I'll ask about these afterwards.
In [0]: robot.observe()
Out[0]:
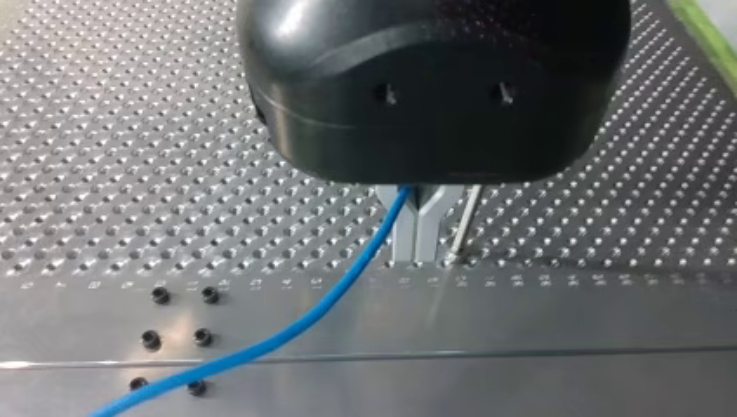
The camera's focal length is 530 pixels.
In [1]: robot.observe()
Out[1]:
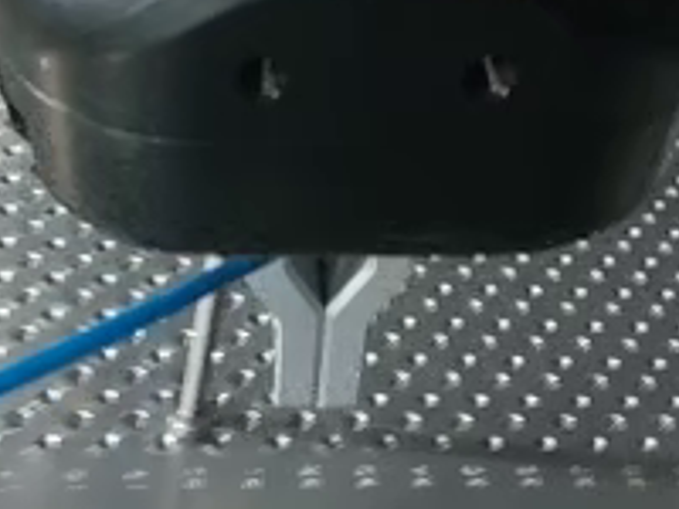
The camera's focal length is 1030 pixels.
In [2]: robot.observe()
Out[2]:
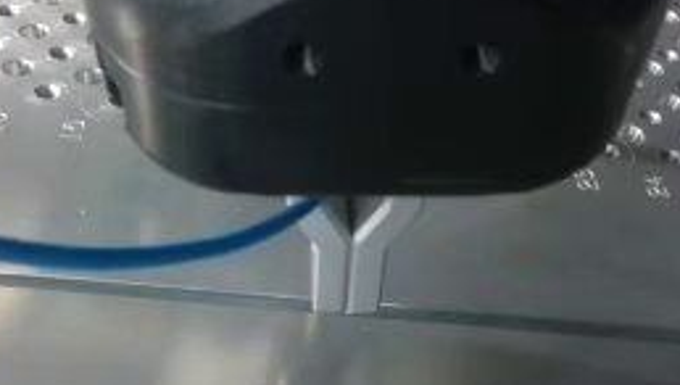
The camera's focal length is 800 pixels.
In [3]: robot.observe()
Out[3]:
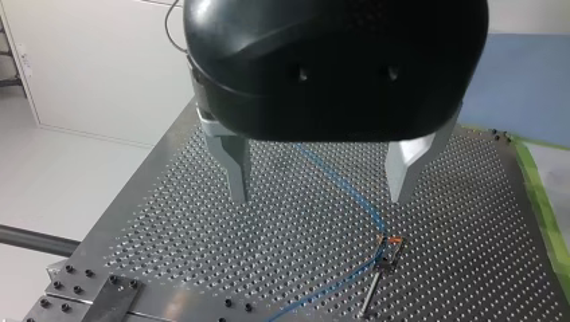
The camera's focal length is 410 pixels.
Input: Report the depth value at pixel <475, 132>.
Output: 1.07 m
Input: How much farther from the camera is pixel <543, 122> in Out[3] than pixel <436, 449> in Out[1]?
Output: 0.70 m
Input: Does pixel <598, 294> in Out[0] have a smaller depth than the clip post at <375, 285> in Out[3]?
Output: yes
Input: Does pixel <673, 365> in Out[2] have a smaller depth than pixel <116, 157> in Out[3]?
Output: yes
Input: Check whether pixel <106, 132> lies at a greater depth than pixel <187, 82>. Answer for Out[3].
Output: yes
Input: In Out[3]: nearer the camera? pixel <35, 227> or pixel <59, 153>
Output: pixel <35, 227>
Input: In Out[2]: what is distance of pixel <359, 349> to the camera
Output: 0.17 m
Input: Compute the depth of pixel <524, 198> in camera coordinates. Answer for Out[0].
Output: 0.42 m
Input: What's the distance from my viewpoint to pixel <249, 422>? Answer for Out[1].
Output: 0.36 m
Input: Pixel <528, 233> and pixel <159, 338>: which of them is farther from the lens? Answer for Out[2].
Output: pixel <528, 233>
